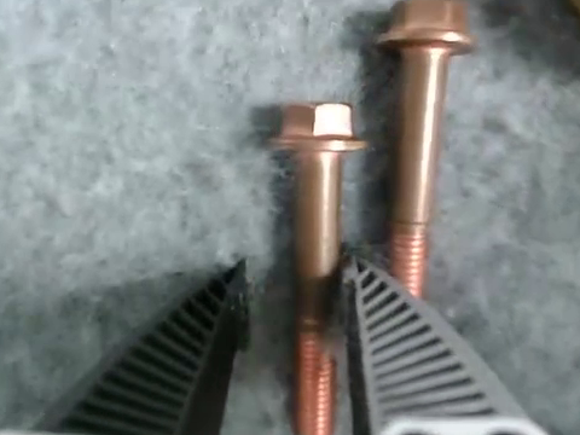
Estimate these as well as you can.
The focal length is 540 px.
Is the surface at 57,370 nearer than 8 centimeters to the camera or not? Yes or no?
Answer:
No
What's the range from the camera to the surface at 323,359? Reply in plain English.
Answer:
The camera sees the surface at 323,359 at a depth of 11.9 centimeters.
What is the Euclidean distance between the surface at 491,306 and the surface at 323,359? Reply in plain English.
Answer:
As the crow flies, the surface at 491,306 to the surface at 323,359 is 3.9 centimeters.
The surface at 552,144 from the surface at 57,370, distance? Reply in plain English.
Answer:
The distance separating the surface at 552,144 and the surface at 57,370 is roughly 12.0 centimeters.
How far is the surface at 453,373 located from the surface at 57,18? Reply in plain English.
Answer:
Going straight from the surface at 453,373 to the surface at 57,18 covers 10.5 centimeters.
What's the distance to the surface at 552,144 from the camera position? Reply in plain English.
Answer:
Relative to the camera, the surface at 552,144 sits at a depth of 11.8 centimeters.
Which of these two is further from the camera: the surface at 453,373, the surface at 491,306? Reply in plain English.
Answer:
From the camera's viewpoint, the farther of the surface at 453,373 and the surface at 491,306 is the surface at 491,306.
what depth is the surface at 57,18 at
Reply in plain English.
Answer:
The estimated depth of the surface at 57,18 from the camera is 11.4 centimeters.
